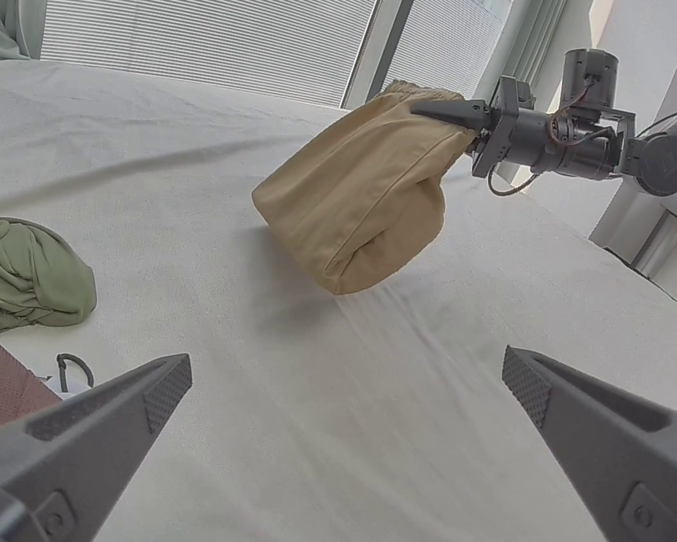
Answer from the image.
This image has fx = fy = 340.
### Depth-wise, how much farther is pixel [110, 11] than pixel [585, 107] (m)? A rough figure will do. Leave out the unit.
0.50

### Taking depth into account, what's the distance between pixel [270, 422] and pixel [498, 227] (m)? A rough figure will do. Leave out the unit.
0.71

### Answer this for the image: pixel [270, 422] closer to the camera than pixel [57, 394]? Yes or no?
No.

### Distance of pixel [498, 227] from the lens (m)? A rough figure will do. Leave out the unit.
0.77

